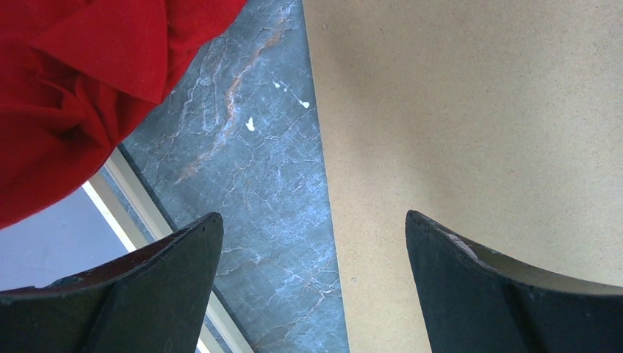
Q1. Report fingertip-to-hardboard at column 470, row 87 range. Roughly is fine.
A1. 13 cm

